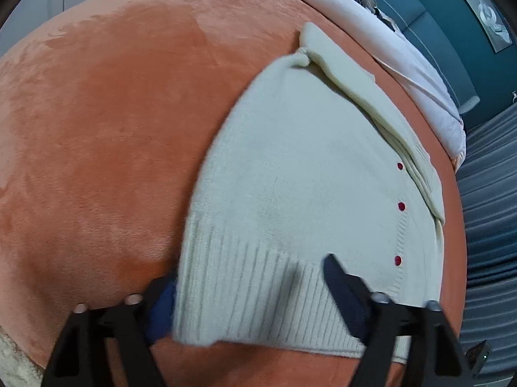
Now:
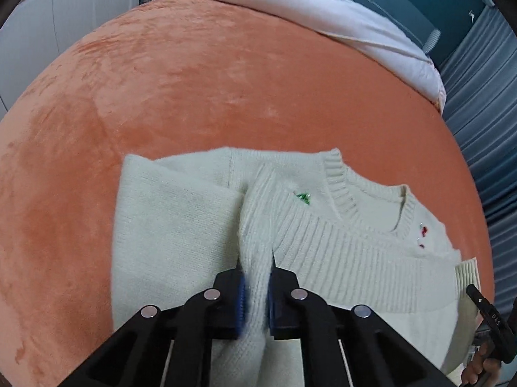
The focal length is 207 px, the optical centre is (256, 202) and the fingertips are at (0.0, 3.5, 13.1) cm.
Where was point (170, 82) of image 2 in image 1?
[263, 36]
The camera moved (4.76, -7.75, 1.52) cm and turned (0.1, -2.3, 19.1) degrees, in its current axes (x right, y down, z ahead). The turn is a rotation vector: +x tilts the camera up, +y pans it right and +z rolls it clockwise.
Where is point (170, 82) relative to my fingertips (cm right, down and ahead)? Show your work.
Same point in image 1: (263, 36)
Lens distortion: too large to triangulate
Depth ≈ 21.0 cm
Right of the camera ≈ -10.6 cm
Down from the camera ≈ -15.0 cm
Offset = (right, down, depth) - fingertips = (-10.6, -15.0, 21.0) - (0.0, 3.5, 13.1) = (-10.6, -18.5, 7.9) cm
Between the fingers? no
